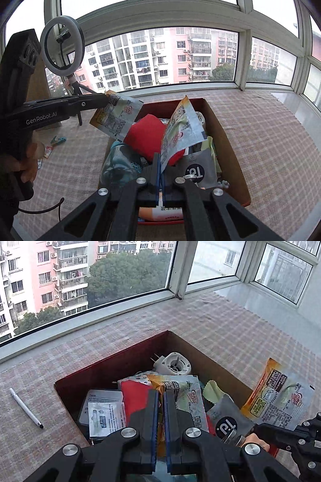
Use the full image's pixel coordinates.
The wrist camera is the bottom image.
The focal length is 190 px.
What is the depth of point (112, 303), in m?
0.58
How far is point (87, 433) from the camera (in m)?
0.25
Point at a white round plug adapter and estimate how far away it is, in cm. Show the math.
Pixel: (174, 363)
Endpoints: (153, 363), (190, 363)
Apparent span = 190 − 153 = 37 px
Real span ≈ 6.8 cm
Distance = focal length × real span / apparent span = 190 × 6.8 / 37 = 34.9 cm
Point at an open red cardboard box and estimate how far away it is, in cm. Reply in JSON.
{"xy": [115, 363], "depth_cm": 31.9}
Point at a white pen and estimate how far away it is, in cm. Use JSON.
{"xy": [25, 407], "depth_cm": 27.1}
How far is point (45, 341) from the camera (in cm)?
41.5
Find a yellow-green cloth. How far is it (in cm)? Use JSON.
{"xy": [211, 390], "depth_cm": 31.4}
